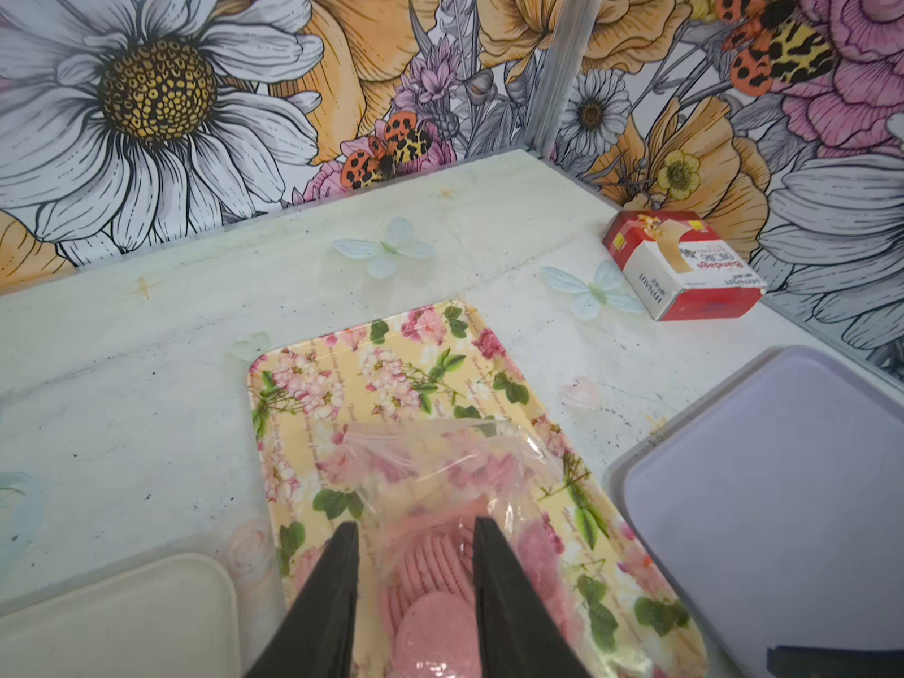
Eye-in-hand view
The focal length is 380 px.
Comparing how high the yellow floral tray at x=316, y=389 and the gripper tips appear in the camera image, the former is higher.
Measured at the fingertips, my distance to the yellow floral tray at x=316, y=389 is 0.238 m.
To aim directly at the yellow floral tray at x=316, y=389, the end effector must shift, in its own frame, down.
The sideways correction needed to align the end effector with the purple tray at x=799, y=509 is 0.286 m to the right.
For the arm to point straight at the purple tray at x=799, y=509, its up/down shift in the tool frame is 0.156 m down.
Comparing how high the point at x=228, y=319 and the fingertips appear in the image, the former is higher.
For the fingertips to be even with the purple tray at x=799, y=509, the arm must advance 0.135 m.
